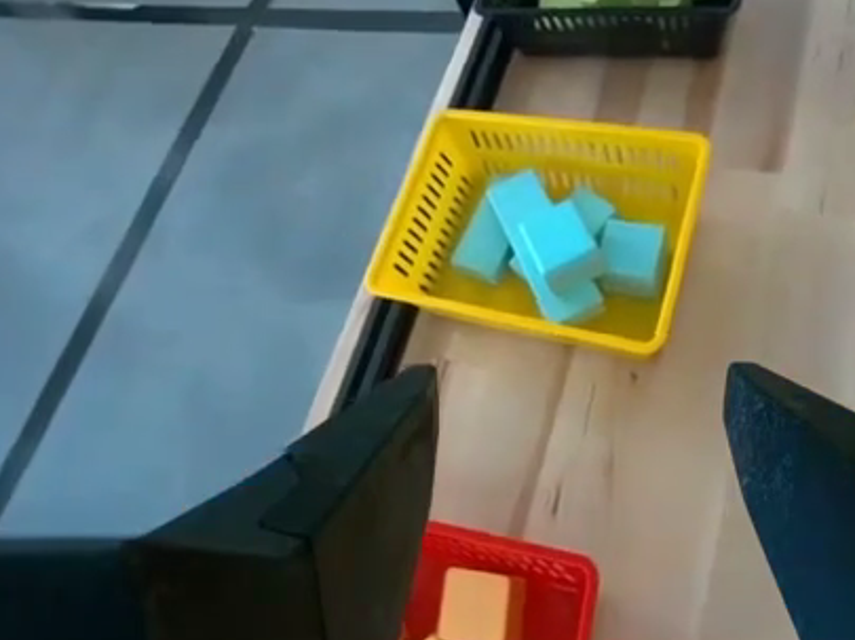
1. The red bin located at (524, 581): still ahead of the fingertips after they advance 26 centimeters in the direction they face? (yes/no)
no
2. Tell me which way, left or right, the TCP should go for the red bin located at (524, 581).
left
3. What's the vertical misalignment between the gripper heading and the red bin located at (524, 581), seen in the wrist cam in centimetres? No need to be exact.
18 centimeters down
